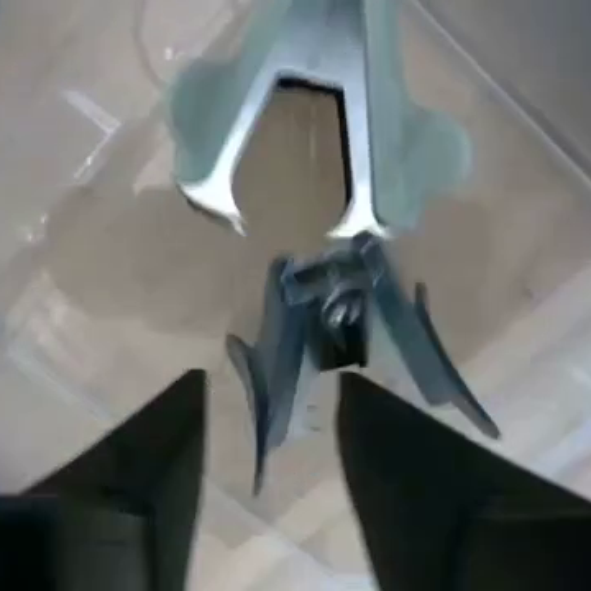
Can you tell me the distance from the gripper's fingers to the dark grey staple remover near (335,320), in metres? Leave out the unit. 0.024
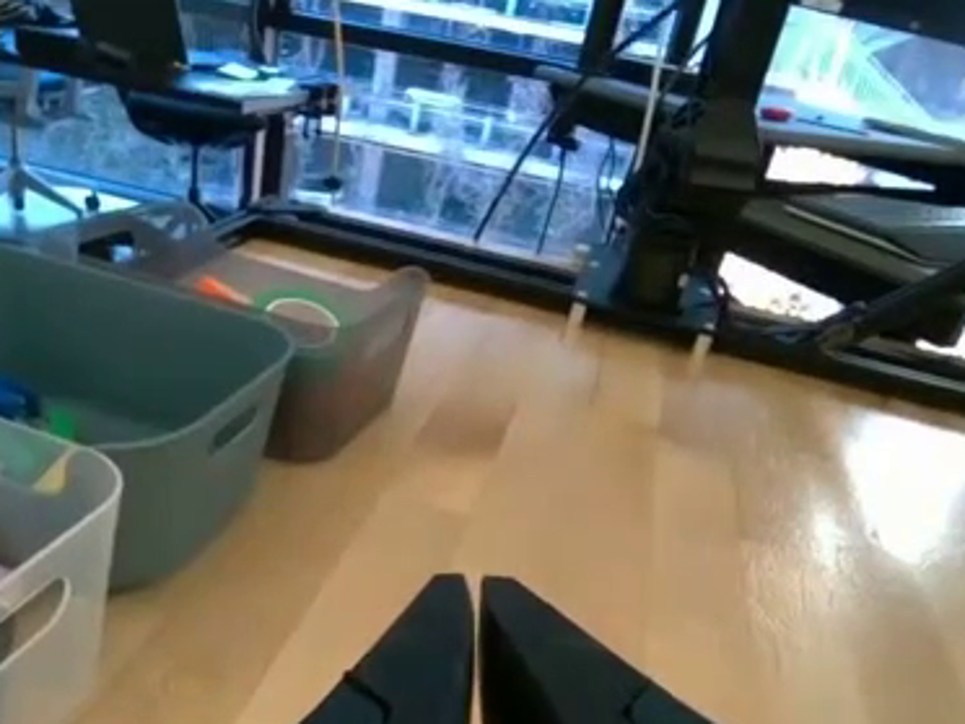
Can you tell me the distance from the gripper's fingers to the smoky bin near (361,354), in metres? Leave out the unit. 0.343
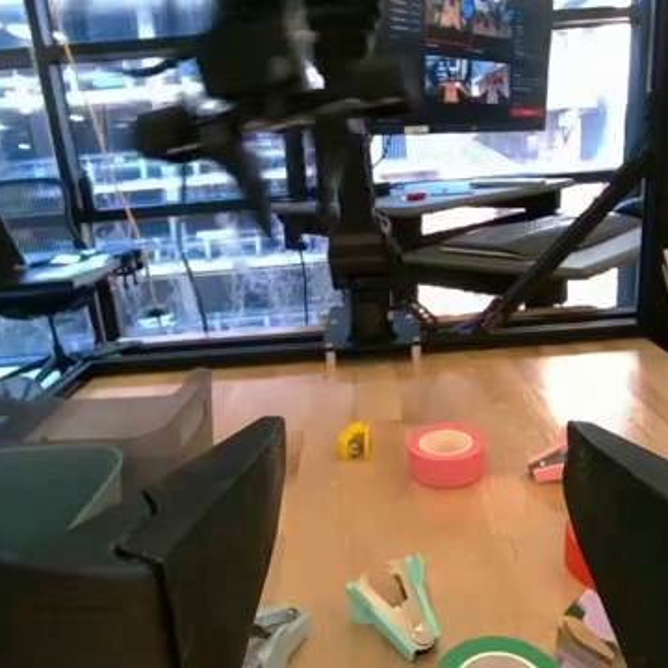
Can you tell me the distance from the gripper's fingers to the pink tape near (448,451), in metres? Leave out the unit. 0.388
